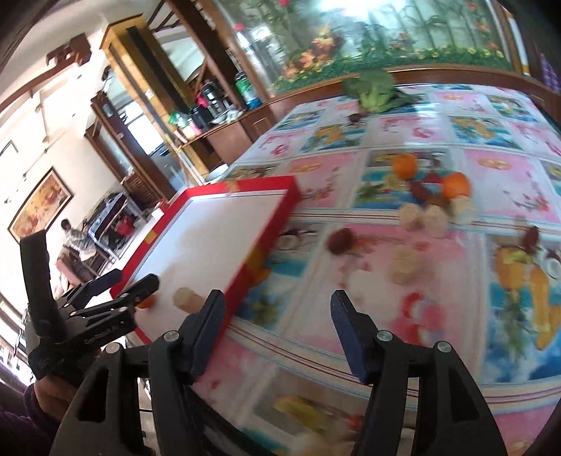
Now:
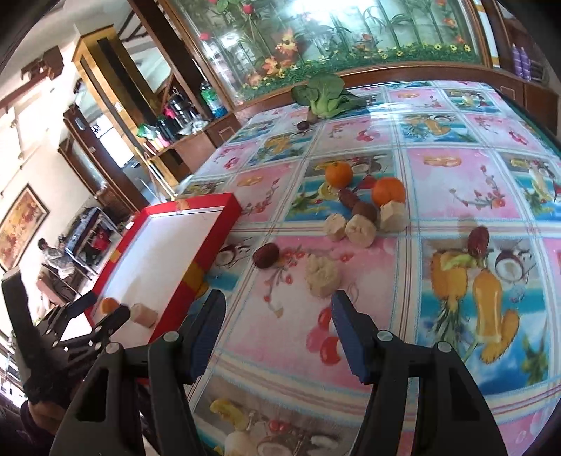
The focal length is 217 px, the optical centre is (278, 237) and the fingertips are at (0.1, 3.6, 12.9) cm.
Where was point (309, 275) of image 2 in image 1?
[392, 262]
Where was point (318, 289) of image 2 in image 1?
[401, 277]
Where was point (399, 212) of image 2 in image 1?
[469, 207]
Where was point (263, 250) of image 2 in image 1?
[339, 235]
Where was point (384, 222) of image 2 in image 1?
[455, 215]
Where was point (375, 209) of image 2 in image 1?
[446, 202]
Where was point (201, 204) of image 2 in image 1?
[255, 186]
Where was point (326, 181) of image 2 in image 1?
[392, 172]
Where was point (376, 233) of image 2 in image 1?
[448, 225]
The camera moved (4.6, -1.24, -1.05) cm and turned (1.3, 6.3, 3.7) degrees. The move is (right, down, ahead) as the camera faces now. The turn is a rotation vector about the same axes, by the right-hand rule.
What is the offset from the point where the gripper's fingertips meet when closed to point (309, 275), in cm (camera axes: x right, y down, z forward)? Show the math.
Same point in image 1: (392, 262)
Lens distortion: too large to triangulate
Depth ≈ 15.7 cm
Right of the camera = (x − centre x) × depth / focal length = (309 − 278) × 15.7 / 217 = 2.2 cm
Down from the camera = (y − centre y) × depth / focal length = (275 − 237) × 15.7 / 217 = 2.7 cm
Offset = (right, down, depth) − fingertips = (2.2, 2.7, 15.7) − (0.1, 3.6, 12.9) = (2.1, -0.9, 2.8) cm
Between the fingers? no
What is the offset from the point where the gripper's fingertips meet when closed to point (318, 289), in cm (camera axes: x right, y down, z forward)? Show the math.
Same point in image 1: (401, 277)
Lens distortion: too large to triangulate
Depth ≈ 15.2 cm
Right of the camera ≈ 2.9 cm
Down from the camera ≈ 3.8 cm
Offset = (right, down, depth) − fingertips = (2.9, 3.8, 15.2) − (0.1, 3.6, 12.9) = (2.8, 0.2, 2.3) cm
Between the fingers? no
